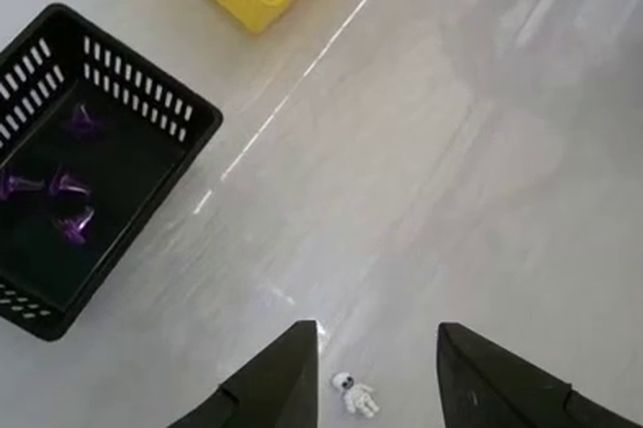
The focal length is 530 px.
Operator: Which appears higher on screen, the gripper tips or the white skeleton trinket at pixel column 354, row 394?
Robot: the gripper tips
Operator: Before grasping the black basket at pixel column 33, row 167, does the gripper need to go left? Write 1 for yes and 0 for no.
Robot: 1
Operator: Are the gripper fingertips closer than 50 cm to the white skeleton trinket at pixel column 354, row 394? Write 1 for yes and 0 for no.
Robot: 1
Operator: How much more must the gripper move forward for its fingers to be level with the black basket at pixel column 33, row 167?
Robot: 21.7 cm
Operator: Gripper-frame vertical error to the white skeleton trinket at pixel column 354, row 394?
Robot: down: 14.9 cm
